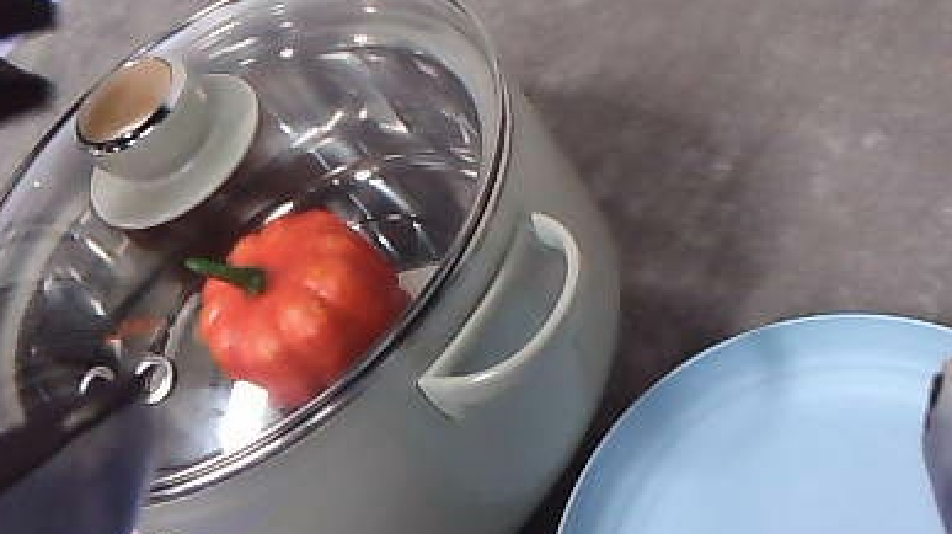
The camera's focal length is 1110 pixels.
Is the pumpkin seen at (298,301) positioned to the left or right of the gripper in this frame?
left

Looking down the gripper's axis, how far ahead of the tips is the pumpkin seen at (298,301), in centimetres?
26.3

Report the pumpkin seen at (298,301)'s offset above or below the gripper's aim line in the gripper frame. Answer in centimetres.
12.0 down

